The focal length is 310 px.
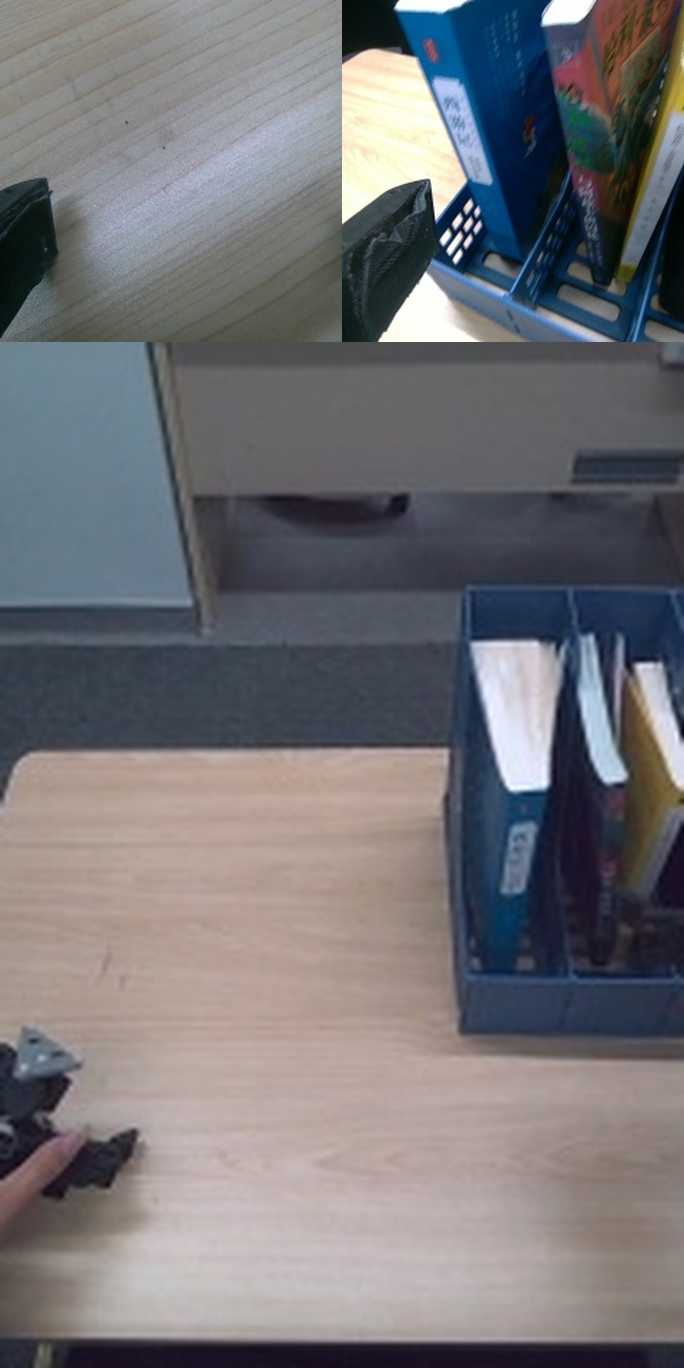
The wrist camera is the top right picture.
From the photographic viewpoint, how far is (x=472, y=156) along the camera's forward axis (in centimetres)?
20.7

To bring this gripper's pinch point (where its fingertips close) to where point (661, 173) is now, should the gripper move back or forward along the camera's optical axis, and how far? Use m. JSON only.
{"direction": "forward", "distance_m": 0.050}

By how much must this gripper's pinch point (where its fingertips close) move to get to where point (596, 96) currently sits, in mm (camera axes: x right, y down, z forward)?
(19, -44, 40)

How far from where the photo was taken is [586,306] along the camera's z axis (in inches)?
10.86

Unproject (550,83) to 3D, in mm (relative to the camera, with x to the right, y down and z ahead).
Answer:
(30, -68, 239)

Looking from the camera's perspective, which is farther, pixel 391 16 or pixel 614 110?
pixel 391 16

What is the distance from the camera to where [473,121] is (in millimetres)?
180

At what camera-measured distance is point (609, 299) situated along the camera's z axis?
0.901 feet

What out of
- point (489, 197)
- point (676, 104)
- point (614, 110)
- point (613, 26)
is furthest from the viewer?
point (489, 197)

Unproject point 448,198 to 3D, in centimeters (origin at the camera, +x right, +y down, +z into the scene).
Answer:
(-7.6, 3.4, 38.4)

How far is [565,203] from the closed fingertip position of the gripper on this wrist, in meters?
0.153

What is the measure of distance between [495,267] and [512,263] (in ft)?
0.058

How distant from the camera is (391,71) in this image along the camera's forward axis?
60.4 centimetres

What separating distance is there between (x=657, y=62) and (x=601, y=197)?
5.23 inches

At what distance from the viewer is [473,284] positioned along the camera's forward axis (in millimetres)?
217

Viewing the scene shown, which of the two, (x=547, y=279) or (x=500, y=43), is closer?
(x=500, y=43)

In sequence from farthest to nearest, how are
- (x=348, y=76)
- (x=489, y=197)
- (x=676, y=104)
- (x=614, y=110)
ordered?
(x=348, y=76) → (x=489, y=197) → (x=614, y=110) → (x=676, y=104)

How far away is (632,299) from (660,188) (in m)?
0.149

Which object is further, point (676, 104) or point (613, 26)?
point (613, 26)

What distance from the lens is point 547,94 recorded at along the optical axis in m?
0.241

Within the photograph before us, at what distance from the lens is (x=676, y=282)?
222 millimetres

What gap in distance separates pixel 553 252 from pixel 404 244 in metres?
0.225

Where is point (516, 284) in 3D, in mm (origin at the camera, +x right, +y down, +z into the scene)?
(3, 77, 211)

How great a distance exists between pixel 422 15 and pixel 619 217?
198 millimetres

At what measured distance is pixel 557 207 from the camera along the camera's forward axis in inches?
9.69

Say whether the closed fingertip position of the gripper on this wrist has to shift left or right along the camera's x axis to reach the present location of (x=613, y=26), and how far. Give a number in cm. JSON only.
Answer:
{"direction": "right", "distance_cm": 2.9}

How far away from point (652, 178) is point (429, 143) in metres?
0.352
